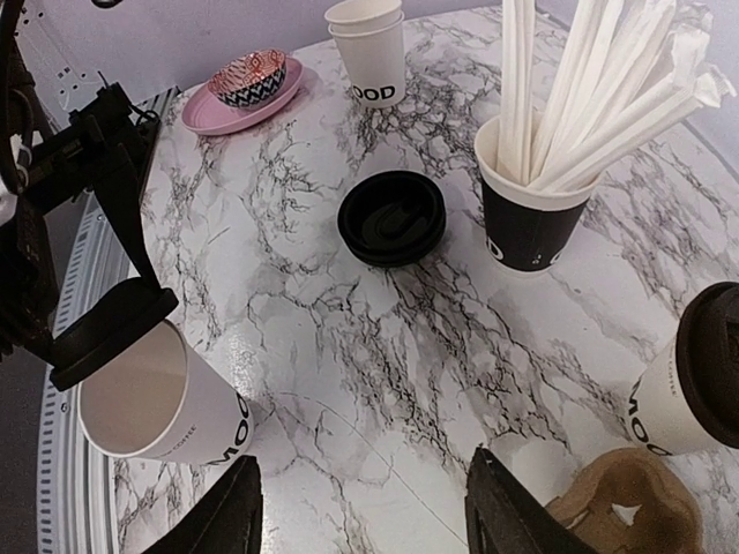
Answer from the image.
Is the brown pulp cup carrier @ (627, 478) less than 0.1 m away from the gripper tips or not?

No.

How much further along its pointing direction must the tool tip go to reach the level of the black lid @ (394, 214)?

267 mm.

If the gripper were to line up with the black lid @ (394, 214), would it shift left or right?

Right.

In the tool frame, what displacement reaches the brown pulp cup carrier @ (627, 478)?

Right 161 mm / down 102 mm / forward 46 mm.

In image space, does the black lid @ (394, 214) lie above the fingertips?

Yes.

